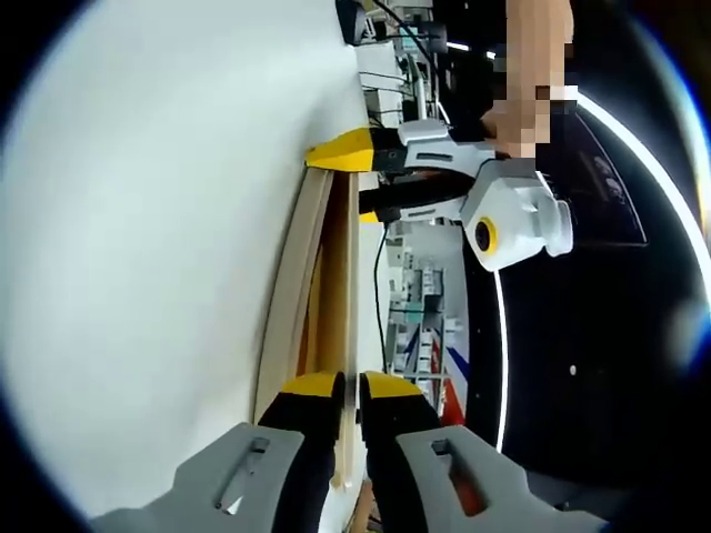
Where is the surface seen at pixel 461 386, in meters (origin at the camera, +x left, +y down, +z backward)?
(-2.277, 2.550, -4.066)

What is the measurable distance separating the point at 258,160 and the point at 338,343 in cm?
10.9

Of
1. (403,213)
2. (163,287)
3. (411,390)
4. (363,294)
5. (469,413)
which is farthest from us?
(469,413)

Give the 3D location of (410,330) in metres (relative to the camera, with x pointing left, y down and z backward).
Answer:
(-1.244, 1.404, -4.860)

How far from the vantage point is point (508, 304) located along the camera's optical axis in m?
3.234

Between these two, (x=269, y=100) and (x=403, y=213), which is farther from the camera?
(x=403, y=213)

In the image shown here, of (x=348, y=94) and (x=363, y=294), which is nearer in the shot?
(x=348, y=94)

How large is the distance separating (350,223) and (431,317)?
3.935m

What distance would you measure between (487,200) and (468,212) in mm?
33

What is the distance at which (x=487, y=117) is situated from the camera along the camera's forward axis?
14.2cm

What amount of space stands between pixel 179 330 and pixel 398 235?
3721 mm

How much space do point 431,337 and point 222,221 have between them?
519.2 cm

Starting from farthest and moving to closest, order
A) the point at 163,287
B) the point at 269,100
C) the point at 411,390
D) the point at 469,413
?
the point at 469,413 > the point at 269,100 > the point at 411,390 > the point at 163,287

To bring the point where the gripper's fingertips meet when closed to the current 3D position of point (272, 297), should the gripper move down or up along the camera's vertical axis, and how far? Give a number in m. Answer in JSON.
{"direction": "up", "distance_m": 0.037}

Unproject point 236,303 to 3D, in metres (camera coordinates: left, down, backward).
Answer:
(0.057, 0.019, -0.103)

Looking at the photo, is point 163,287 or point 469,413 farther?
point 469,413

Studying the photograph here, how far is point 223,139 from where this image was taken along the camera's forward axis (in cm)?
8.3

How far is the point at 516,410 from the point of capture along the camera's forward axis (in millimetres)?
2318

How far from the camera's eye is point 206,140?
0.238ft

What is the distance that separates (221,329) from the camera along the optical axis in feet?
0.303

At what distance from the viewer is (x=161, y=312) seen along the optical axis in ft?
0.198

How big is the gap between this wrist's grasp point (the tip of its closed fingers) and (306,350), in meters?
0.039

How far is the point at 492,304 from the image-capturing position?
4.184 metres

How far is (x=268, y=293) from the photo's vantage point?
0.435 feet

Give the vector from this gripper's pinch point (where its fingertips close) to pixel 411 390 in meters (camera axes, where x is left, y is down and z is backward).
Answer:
(-0.012, -0.005, 0.045)

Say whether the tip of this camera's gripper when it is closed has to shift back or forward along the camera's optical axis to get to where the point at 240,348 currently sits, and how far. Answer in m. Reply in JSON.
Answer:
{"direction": "back", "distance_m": 0.022}

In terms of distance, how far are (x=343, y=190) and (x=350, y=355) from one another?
116mm
